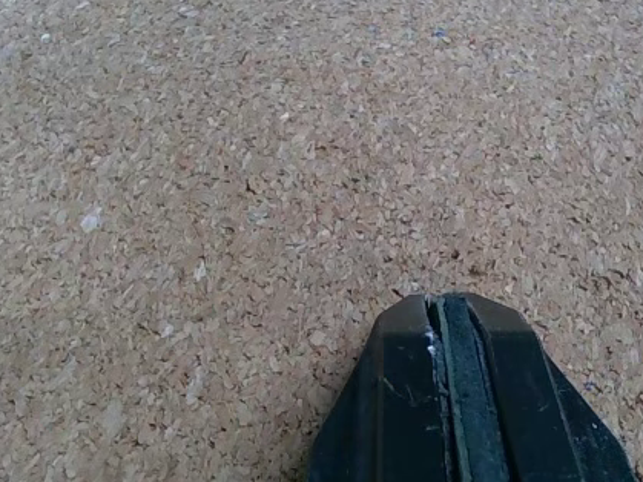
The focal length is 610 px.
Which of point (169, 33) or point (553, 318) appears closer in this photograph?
point (553, 318)

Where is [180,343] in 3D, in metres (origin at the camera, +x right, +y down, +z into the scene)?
(-0.023, 0.017, 0.103)

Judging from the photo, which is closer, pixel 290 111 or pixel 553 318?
pixel 553 318

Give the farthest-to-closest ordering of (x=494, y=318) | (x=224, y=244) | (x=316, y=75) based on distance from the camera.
1. (x=316, y=75)
2. (x=224, y=244)
3. (x=494, y=318)

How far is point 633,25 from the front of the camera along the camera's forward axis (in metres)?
0.14

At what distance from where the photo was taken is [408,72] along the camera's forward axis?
0.13 m

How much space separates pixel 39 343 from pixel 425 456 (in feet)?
0.24

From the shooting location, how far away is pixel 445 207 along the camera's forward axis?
11.5cm

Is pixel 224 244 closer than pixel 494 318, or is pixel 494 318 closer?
pixel 494 318

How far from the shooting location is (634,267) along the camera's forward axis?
10.7cm

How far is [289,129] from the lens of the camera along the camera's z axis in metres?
0.13

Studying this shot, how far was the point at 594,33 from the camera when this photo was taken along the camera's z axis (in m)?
0.14

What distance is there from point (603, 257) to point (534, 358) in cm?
4.6

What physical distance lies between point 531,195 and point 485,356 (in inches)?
2.04

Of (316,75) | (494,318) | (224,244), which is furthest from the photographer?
(316,75)

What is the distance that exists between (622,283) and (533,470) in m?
0.06

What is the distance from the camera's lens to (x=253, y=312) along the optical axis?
0.346ft

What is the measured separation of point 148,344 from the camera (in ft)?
0.34

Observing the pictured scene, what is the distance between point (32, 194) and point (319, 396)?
0.07m

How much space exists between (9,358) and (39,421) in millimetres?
13

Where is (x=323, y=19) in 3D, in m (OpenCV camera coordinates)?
(0.001, -0.051, 0.143)

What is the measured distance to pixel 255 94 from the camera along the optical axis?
5.18 inches

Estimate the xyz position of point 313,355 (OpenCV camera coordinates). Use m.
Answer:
(-0.001, 0.019, 0.101)
